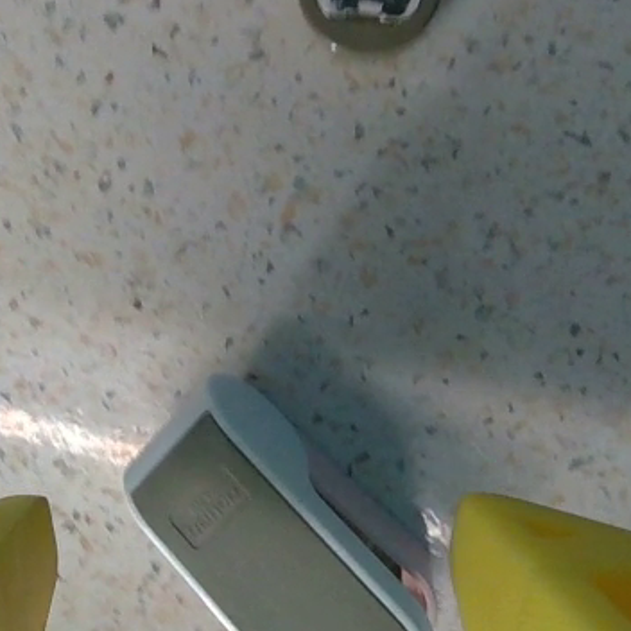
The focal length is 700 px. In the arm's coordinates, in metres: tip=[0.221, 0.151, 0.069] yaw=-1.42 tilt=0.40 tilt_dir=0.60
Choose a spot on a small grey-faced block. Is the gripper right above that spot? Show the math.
Small grey-faced block: pixel (275, 549)
Spot straight below the gripper: (284, 443)
Error right in the picture ≈ -0.002 m
Error up in the picture ≈ -0.017 m
Picture right, in the arm's axes = (cos(yaw), sin(yaw)) = (cos(-1.42), sin(-1.42)) = (0.150, -0.989)
Picture up, in the arm's axes = (-sin(yaw), cos(yaw)) = (0.989, 0.150)
Move = error right * picture right + error up * picture up = -0.002 * (0.150, -0.989) + (-0.017) * (0.989, 0.150) = (-0.017, -0.001) m
Goal = tip + move = (0.221, 0.151) + (-0.017, -0.001) = (0.204, 0.150) m
Length of the move = sqrt((-0.017)^2 + (-0.001)^2) = 0.017 m
Lined up (within 0.02 m)? 0.017 < 0.02, so yes
